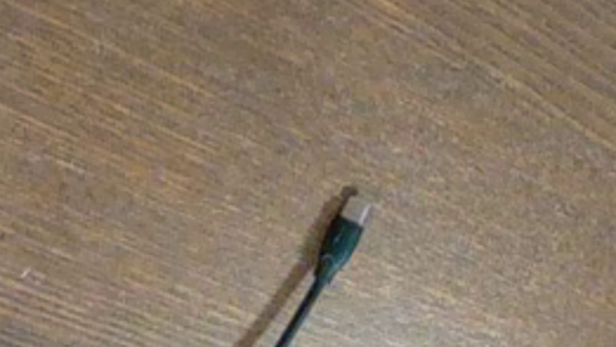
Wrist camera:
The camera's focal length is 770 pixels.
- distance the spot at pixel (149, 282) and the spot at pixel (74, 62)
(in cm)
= 7.0
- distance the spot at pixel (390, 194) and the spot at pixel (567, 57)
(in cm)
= 8.6
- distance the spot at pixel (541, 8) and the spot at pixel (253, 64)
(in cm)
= 10.9
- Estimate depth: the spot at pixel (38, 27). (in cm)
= 22.4
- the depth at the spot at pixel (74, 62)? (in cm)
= 22.8
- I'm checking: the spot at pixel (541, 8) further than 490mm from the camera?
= No.
